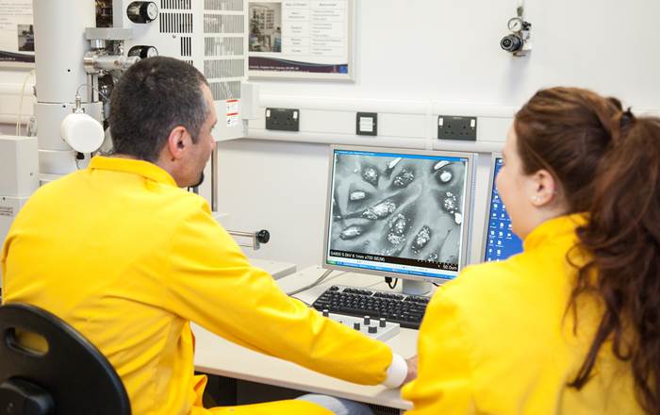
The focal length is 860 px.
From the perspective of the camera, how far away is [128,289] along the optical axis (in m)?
1.50

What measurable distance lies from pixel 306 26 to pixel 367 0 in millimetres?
255

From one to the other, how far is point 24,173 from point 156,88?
1.97 feet

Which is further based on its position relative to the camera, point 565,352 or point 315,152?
point 315,152

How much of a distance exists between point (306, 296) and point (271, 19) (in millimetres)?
1345

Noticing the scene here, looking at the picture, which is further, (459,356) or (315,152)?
(315,152)

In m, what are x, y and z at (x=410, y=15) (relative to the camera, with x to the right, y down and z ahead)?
(0.29, -0.69, 3.07)

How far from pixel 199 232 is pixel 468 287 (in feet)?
1.88

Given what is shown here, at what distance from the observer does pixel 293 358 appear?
1.63 metres

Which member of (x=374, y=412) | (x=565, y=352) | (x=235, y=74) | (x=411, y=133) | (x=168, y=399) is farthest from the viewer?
(x=411, y=133)

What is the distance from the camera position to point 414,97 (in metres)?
3.09

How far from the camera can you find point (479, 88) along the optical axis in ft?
9.81

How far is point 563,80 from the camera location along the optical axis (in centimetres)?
288

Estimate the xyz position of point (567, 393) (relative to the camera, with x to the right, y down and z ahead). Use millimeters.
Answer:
(307, 241, 1109)

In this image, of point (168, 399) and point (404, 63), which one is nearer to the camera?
point (168, 399)

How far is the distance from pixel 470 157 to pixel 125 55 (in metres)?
0.92

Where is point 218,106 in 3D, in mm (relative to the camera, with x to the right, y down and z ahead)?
(-329, -298, 2525)

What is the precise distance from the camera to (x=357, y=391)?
178cm

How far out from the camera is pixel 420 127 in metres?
3.05

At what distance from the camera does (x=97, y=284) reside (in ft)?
4.91

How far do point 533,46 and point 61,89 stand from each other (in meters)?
1.58

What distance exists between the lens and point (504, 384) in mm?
1104

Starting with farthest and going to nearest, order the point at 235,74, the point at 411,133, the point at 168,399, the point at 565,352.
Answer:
1. the point at 411,133
2. the point at 235,74
3. the point at 168,399
4. the point at 565,352
